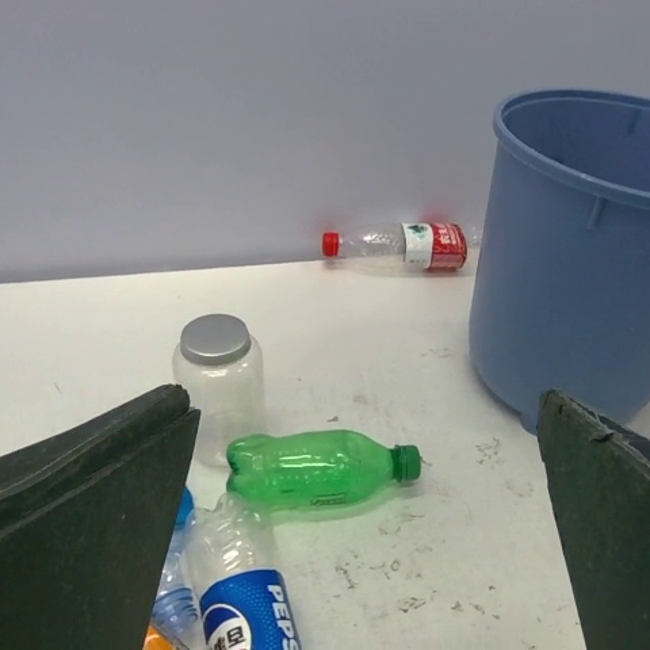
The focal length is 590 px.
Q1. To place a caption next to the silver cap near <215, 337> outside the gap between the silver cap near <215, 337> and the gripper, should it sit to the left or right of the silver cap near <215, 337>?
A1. left

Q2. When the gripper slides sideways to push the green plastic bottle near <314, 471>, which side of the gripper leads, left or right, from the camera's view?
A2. left

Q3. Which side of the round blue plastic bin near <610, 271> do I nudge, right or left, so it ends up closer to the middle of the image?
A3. right

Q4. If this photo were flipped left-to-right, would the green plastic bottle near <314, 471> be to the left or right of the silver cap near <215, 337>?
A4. left

